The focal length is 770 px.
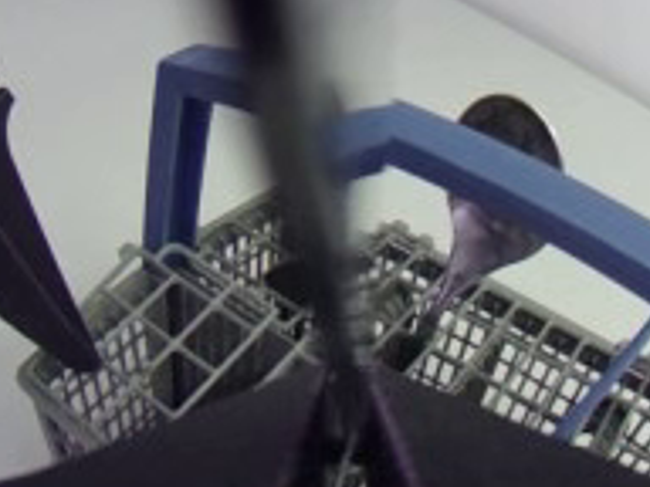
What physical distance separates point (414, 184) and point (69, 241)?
237 millimetres

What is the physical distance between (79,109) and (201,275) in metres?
0.342

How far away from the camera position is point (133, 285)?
0.879 feet

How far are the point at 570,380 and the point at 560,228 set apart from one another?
0.122 m

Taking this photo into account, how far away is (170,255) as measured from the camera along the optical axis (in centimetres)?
27.0

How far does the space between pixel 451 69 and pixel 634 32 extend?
0.183m

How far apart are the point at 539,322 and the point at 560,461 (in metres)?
0.218

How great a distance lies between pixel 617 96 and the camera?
2.233 feet

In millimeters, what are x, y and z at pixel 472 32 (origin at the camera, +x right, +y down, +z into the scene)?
(148, -212, 746)

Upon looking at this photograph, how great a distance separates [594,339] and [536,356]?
2.3 centimetres

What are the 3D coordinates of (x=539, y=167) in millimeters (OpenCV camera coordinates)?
(49, -17, 171)

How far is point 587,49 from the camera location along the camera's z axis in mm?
715

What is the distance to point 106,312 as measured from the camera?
260 millimetres

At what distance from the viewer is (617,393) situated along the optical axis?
25.3 centimetres

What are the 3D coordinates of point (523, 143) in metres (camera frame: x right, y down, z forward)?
(0.054, -0.027, 0.204)

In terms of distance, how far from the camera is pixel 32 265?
7.79 inches

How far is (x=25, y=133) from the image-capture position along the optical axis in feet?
1.744

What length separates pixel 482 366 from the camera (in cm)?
27.5
